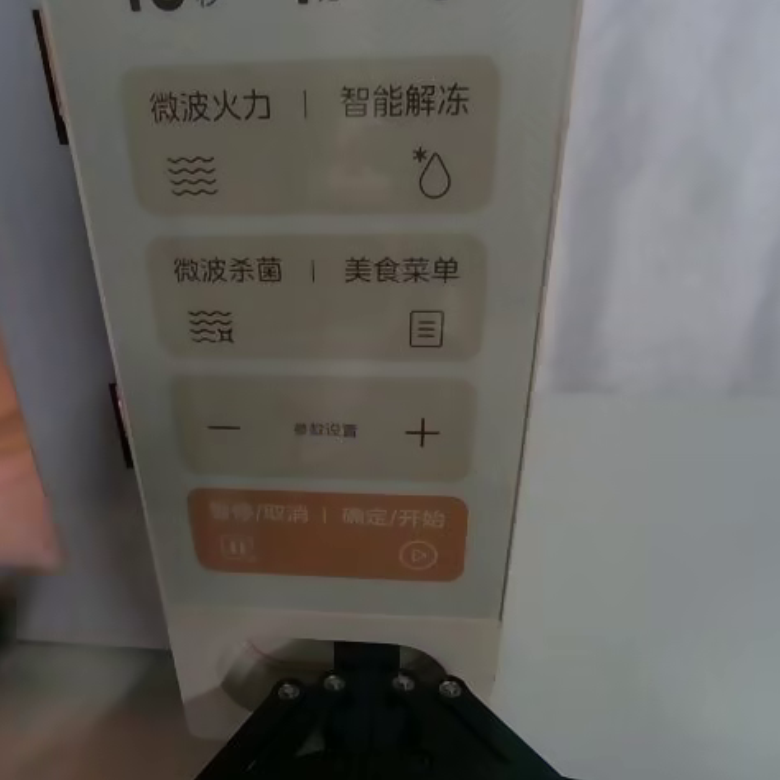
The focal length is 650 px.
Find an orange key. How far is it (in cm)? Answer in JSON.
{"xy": [325, 533], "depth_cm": 13.7}
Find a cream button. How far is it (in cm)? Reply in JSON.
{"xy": [249, 677], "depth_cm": 16.1}
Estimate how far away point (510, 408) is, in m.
0.119
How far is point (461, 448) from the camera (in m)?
0.124
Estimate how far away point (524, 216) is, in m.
0.102
